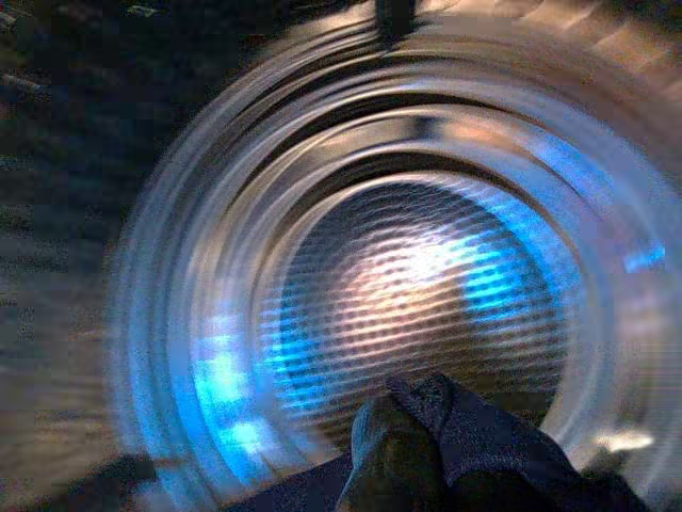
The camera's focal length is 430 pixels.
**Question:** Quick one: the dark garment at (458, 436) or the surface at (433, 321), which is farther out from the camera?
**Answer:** The surface at (433, 321)

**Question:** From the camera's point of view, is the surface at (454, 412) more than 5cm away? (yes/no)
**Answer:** Yes

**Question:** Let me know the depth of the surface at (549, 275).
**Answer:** Approx. 41.9cm

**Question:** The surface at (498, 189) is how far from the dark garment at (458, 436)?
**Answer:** Approx. 42.1cm

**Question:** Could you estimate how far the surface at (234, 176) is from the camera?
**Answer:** Approx. 48.4cm

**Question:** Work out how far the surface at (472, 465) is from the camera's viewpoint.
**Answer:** Approx. 6.8cm

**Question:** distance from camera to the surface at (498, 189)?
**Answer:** Approx. 45.4cm

